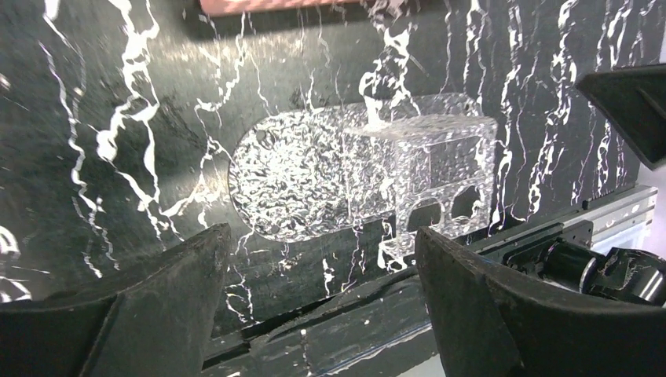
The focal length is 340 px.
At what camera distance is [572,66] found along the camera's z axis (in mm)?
436

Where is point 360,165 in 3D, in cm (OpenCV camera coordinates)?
(3.2, -2.6, 33.0)

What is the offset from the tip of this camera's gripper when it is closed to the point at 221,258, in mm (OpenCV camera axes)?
(-40, 9, -12)

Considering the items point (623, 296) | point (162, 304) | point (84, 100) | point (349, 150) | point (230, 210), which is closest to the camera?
point (162, 304)

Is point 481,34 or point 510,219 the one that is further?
point 510,219

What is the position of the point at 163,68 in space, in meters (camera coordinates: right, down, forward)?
(-0.116, -0.088, 0.240)

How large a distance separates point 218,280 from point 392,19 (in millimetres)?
279

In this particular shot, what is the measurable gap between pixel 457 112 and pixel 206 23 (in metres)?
0.264

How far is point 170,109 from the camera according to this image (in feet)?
0.815

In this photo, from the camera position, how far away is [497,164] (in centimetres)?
41.6

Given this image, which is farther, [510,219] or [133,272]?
[510,219]

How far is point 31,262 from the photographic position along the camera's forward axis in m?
0.233

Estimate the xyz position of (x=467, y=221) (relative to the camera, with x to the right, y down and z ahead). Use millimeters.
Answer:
(119, 25, 286)

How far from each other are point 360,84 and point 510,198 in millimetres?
271

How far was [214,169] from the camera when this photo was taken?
0.272 meters

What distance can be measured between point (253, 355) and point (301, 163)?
0.192 metres

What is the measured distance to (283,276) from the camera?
1.058 feet

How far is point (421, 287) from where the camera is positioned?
413 millimetres

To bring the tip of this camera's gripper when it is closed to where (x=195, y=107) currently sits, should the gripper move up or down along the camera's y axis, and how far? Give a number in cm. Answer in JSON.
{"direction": "up", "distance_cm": 8.1}

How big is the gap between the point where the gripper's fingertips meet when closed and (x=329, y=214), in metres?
0.179

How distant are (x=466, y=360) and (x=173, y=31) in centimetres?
26.1

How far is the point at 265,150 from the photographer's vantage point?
0.287 metres

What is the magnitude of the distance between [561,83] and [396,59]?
0.265 meters

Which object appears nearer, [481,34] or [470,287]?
[470,287]

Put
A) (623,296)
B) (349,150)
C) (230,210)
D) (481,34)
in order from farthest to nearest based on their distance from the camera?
(623,296) → (481,34) → (349,150) → (230,210)

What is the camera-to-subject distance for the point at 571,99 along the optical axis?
450mm

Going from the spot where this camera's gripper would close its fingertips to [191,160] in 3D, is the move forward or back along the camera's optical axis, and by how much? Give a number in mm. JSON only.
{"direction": "forward", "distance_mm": 114}
